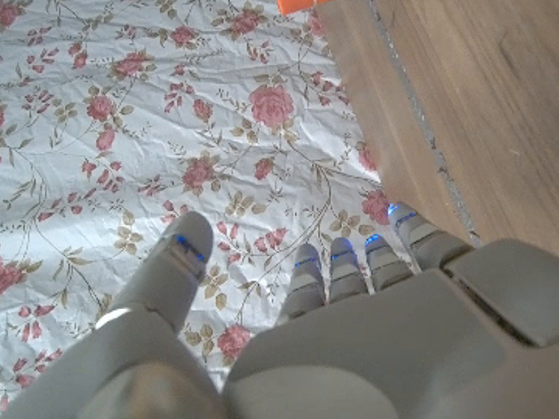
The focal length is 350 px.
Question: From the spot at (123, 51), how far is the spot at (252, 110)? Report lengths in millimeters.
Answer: about 310 mm

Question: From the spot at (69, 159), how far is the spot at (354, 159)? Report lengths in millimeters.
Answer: about 530 mm

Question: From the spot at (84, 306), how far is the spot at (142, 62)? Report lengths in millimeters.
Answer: about 438 mm

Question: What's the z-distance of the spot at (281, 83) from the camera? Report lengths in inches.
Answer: about 26.4 in

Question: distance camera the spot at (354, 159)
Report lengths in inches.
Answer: about 23.6 in

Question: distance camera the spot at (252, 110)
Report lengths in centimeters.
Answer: about 66.9 cm

